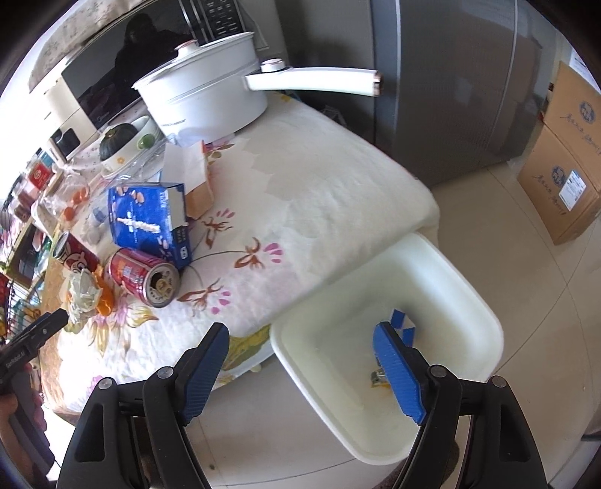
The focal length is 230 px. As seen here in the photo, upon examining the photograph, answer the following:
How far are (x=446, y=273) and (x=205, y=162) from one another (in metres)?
0.339

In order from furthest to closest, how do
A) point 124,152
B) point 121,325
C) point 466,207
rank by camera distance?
point 466,207 → point 124,152 → point 121,325

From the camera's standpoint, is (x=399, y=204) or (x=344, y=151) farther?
(x=344, y=151)

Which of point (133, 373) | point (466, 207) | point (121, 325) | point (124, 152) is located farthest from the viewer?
point (466, 207)

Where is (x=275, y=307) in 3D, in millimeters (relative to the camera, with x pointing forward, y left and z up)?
(204, 24, -39)

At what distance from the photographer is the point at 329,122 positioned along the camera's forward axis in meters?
0.329

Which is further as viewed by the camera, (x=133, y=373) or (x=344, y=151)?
(x=344, y=151)

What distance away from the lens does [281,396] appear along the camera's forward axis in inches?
17.32

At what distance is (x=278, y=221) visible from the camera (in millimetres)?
247

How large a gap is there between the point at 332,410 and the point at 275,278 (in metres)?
0.157

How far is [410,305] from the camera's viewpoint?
1.191 feet

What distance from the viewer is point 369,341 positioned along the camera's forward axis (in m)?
0.432

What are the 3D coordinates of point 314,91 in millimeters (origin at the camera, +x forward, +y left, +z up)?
(594, -40, 556)

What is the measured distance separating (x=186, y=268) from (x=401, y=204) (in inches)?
9.89

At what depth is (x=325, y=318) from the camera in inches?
14.74

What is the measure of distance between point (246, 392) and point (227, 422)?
0.098m

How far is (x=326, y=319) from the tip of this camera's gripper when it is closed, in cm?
26.4

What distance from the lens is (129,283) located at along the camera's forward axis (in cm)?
18.8

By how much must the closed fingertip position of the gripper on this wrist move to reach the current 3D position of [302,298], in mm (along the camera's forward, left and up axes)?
(78, 1, 6)

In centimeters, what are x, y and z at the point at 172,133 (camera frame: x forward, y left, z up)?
(31.4, 22.9, 23.1)

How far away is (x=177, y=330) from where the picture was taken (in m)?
0.207

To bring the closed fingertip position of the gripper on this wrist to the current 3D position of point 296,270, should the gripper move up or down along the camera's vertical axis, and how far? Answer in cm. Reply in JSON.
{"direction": "up", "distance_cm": 3.1}

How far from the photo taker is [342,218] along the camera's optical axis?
0.235 metres

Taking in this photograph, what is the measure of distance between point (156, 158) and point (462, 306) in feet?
1.979

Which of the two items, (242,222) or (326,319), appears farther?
(326,319)

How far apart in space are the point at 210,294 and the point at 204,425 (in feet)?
1.440

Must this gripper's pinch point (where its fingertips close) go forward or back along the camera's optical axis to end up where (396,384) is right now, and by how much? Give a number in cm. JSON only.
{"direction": "back", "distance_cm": 4.9}
